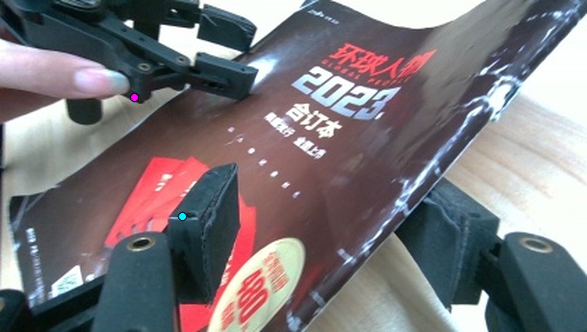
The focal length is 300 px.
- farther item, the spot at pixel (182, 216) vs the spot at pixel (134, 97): the spot at pixel (134, 97)
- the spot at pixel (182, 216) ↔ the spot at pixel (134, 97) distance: 12.7 cm
